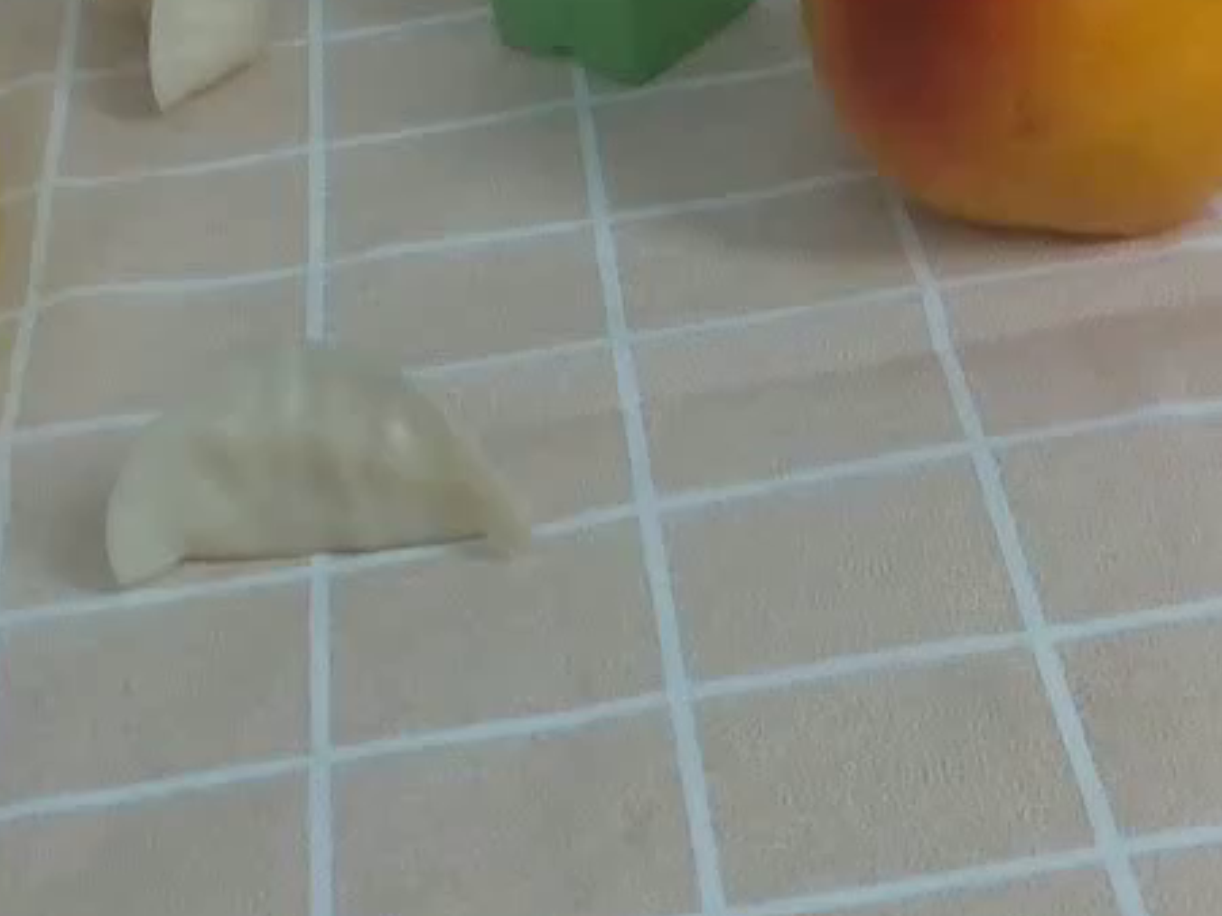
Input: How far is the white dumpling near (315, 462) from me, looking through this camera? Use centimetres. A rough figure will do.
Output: Approximately 36 centimetres.
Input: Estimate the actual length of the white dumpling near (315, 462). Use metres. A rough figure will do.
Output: Approximately 0.05 metres.
